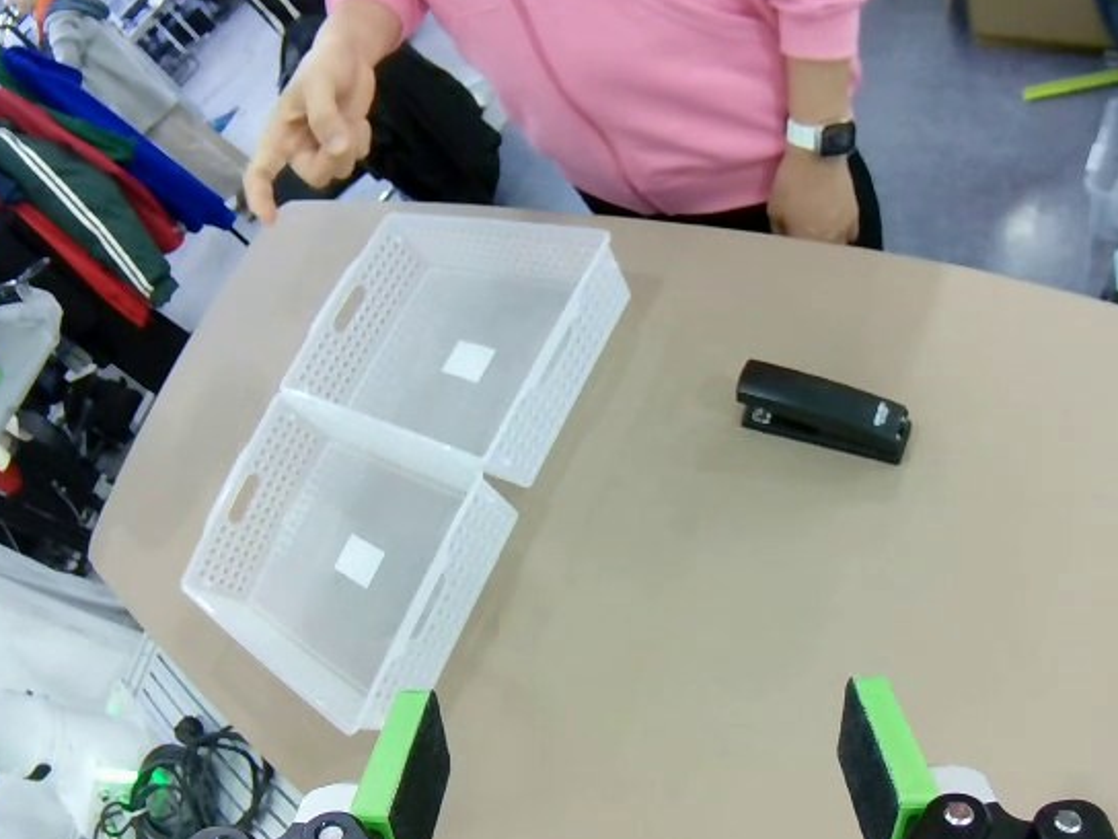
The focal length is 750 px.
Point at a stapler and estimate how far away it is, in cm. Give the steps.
Pixel: (821, 410)
Edges: (737, 390), (909, 433)
Size in pixels = sqrt((909 - 737)^2 + (433 - 390)^2) = 177 px
Physical size ≈ 11.6 cm
Depth = focal length * physical size / size in pixels = 750 * 11.6 / 177 = 49.2 cm
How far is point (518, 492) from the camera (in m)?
0.596
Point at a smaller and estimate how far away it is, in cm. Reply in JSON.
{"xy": [588, 290], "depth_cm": 56.3}
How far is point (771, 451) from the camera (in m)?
0.522
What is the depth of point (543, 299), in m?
0.665
